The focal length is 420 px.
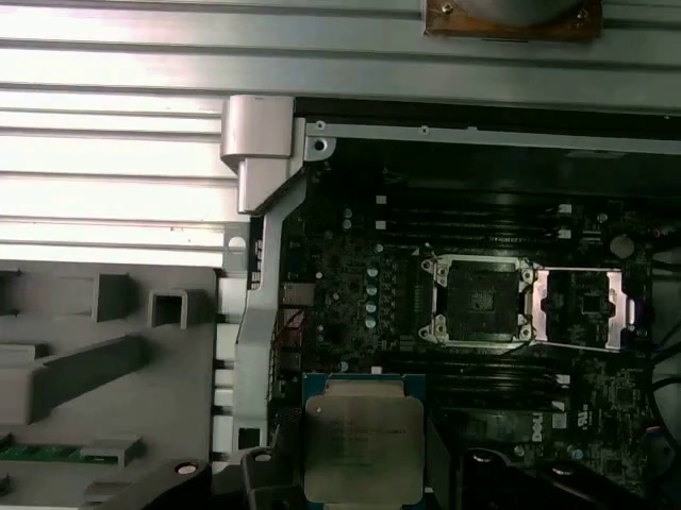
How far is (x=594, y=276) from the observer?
34.8 cm

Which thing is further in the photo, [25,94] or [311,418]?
[25,94]

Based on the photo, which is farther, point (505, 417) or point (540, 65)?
point (540, 65)

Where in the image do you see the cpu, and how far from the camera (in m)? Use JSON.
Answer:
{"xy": [364, 438], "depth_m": 0.149}

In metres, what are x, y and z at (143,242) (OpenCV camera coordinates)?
(-0.172, -0.015, 0.371)

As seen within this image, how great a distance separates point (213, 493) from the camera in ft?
0.334

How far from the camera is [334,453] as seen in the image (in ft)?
0.490

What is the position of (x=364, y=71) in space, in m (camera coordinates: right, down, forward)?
(0.023, -0.168, 0.377)

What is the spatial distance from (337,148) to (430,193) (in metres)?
0.156

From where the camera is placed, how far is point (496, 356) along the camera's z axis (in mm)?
345

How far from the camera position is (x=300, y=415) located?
148mm

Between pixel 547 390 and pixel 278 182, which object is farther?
pixel 547 390

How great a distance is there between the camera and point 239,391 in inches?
7.69

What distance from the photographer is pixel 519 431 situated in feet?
1.131

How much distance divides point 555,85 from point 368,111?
0.267 meters

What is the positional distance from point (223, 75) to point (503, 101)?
252 mm

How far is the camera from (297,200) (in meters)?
0.216

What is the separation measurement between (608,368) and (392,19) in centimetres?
35.5
